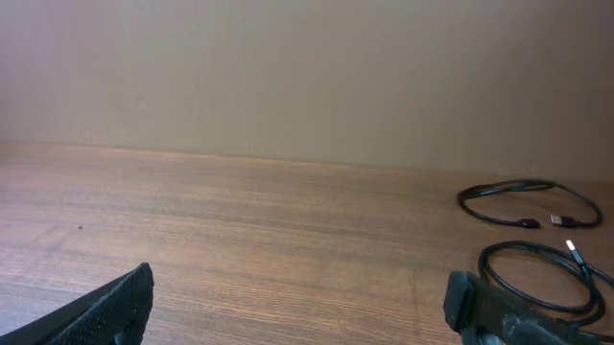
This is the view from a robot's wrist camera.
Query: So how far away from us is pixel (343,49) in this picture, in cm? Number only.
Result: 54.7
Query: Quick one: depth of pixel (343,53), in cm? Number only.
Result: 55.0
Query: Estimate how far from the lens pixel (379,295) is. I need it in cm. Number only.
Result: 33.0
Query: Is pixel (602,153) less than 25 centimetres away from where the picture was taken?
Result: No
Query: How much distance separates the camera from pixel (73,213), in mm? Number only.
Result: 465
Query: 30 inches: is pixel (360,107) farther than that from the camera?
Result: No
